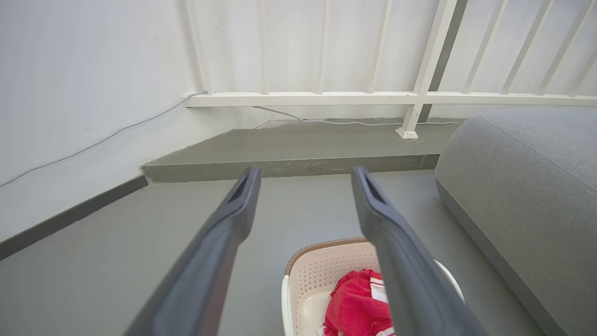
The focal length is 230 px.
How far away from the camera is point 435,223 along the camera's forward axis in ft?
2.199

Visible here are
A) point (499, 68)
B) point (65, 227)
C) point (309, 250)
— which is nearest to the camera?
point (309, 250)

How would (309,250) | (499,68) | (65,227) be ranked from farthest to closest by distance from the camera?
(499,68) → (65,227) → (309,250)

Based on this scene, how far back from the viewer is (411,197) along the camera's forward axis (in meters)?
0.755

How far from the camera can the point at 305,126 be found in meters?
1.018

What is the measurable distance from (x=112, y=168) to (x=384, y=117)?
43.34 inches

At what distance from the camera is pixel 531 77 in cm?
87.8

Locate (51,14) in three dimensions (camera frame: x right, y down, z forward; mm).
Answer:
(-528, -314, 450)

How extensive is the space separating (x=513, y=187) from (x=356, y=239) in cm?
34.0

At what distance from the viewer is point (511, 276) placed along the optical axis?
0.458 metres

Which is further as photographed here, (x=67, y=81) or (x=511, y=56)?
(x=511, y=56)

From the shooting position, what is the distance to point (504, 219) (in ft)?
1.531

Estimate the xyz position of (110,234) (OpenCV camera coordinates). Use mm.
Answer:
(-521, 204, 617)

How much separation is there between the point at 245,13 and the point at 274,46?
0.158m

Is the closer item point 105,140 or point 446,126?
point 105,140

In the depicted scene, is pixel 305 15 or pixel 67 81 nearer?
pixel 67 81

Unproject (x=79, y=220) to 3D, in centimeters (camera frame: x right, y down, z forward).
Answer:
(-64.7, 17.7, 65.1)

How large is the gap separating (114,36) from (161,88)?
17.1cm

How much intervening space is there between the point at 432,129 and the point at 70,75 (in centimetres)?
127.3

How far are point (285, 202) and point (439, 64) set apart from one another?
2.943 ft

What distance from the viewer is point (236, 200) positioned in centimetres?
9.2

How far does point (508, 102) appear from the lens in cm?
89.0

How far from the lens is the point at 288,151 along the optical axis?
84.2 centimetres
